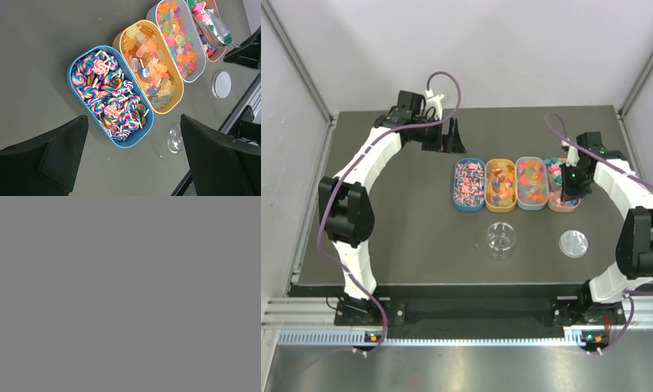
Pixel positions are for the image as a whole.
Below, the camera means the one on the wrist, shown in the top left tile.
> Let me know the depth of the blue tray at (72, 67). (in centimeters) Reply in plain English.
The blue tray at (72, 67) sits about 26.6 cm away.
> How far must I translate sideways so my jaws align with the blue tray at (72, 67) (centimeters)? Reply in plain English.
About 10.3 cm left, I think.
